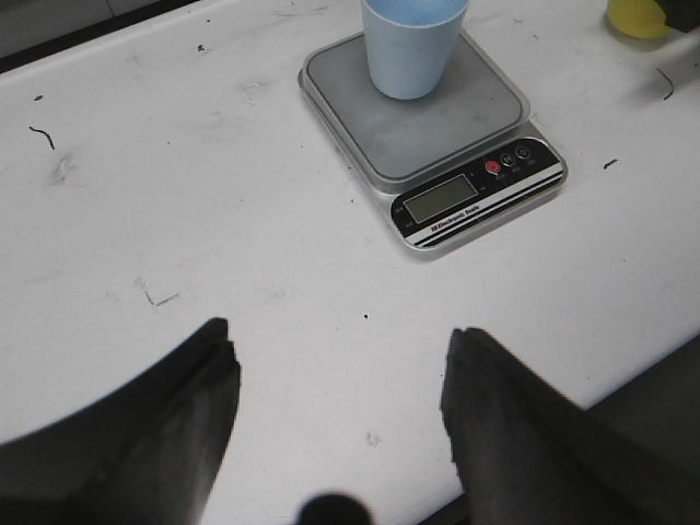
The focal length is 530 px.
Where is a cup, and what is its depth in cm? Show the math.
Location: (409, 33)
Edge pixels: (366, 49), (451, 49)
Apparent size = 451 - 366 = 85 px
Real size ≈ 6.0 cm
Distance = focal length · real size / apparent size = 530 · 6.0 / 85 = 37.4 cm
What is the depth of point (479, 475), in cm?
10.0
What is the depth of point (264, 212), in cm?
42.0
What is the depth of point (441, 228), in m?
0.391
